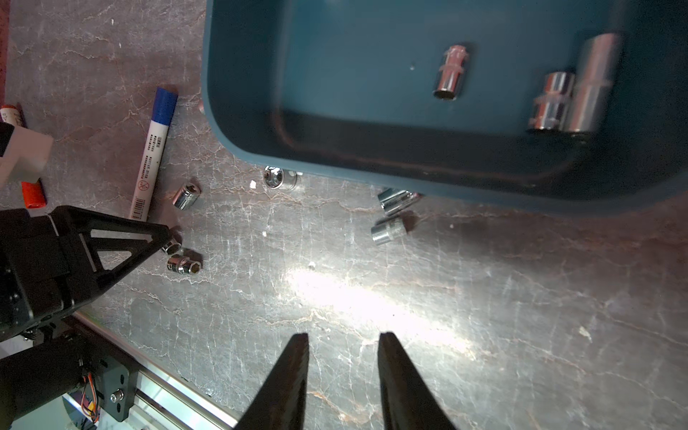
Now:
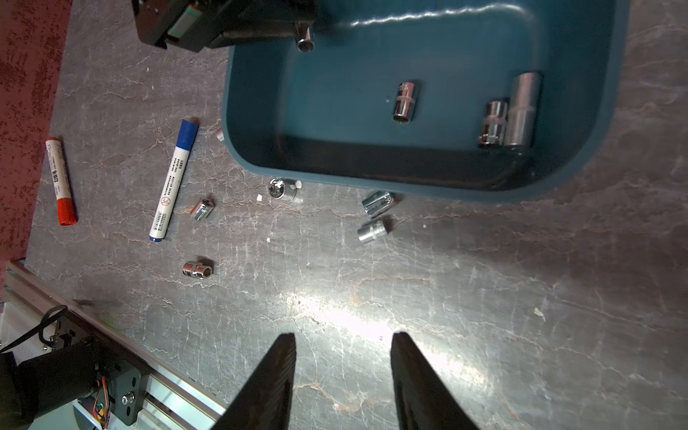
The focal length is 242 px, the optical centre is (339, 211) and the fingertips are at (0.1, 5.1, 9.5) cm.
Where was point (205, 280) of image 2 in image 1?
[194, 276]
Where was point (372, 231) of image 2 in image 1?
[389, 230]
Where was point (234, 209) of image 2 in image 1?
[224, 197]
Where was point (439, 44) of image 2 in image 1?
out of view
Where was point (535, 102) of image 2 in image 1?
[612, 75]
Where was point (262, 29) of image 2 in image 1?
out of view
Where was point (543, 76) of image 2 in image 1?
[626, 39]
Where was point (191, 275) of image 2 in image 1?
[177, 270]
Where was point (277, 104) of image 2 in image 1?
[272, 71]
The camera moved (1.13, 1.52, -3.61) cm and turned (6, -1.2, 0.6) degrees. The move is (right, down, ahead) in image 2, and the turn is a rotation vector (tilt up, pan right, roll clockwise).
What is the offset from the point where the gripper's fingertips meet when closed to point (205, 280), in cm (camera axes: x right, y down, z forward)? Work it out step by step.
Match in image 1: (194, 276)
Lens distortion: small
With the camera's turn undone = (194, 276) rotated by (-6, 1.2, -0.6) degrees = (197, 305)
Disparity in y = 305 - 280 = 25 px
Pixels from centre = 305 - 211 = 94 px
Depth = (focal length × move down - pixels from centre × move ahead) / disparity = (242 × 1.52 - 94 × (-3.61)) / 25 = (367.84 - (-339.34)) / 25 = 707.18 / 25 = 28.3 cm
Right of the camera ≈ -15.7 cm
Down from the camera ≈ 7.6 cm
From the fingertips = (right, down, depth) - fingertips = (-15.7, 7.6, 28.3) - (0.1, 5.1, 9.5) = (-15.8, 2.5, 18.8) cm
Between the fingers? no
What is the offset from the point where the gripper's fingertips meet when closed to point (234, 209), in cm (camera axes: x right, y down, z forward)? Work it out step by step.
Match in image 1: (224, 197)
Lens distortion: small
With the camera's turn undone = (224, 197) rotated by (-6, 1.2, -0.6) degrees = (230, 224)
Disparity in y = 224 - 209 = 15 px
Pixels from centre = 224 - 211 = 13 px
Depth = (focal length × move down - pixels from centre × move ahead) / disparity = (242 × 1.52 - 13 × (-3.61)) / 15 = (367.84 - (-46.93)) / 15 = 414.77 / 15 = 27.7 cm
Right of the camera = (x - centre x) × depth / focal length = (234 - 339) × 27.7 / 242 = -12.0 cm
Down from the camera = (y - centre y) × depth / focal length = (209 - 211) × 27.7 / 242 = -0.2 cm
From the fingertips = (right, down, depth) - fingertips = (-12.0, -0.2, 27.7) - (0.1, 5.1, 9.5) = (-12.1, -5.3, 18.2) cm
Between the fingers? no
